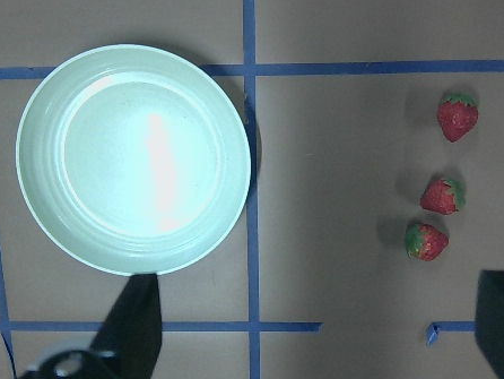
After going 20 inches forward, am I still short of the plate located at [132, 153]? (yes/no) no
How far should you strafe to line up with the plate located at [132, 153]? Around 146 millimeters to the left.
